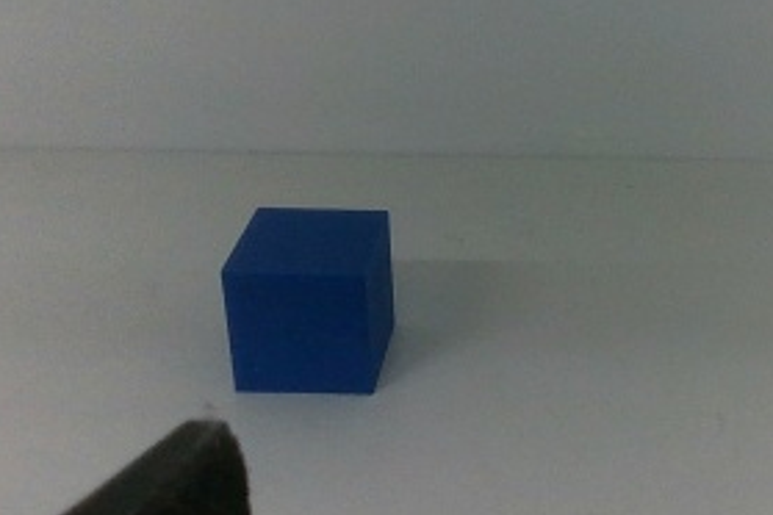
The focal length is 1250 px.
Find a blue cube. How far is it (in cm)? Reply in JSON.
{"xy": [306, 300], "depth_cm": 43.8}
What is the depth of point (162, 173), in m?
0.64
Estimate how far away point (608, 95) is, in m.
0.64
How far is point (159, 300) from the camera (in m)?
0.52
